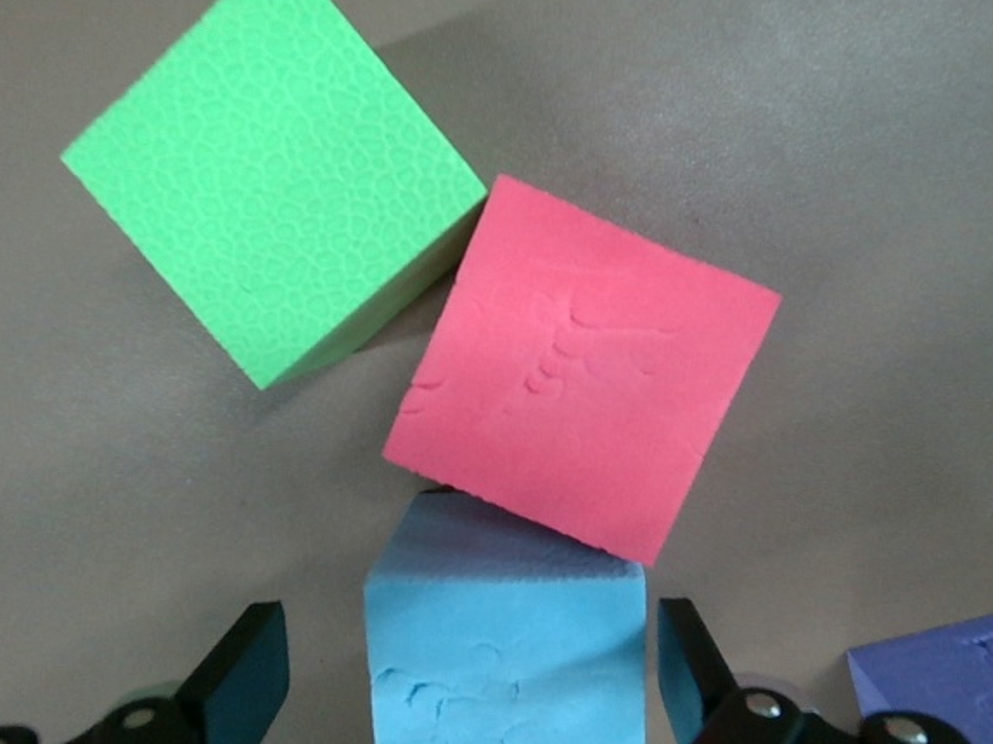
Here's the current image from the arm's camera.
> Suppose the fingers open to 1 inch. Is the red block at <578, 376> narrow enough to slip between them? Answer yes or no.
No
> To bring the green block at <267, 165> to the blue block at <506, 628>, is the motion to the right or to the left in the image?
right
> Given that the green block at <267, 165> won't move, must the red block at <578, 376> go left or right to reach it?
left
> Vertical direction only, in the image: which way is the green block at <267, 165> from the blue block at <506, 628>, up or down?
up
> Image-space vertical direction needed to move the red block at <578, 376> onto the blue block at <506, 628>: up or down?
down
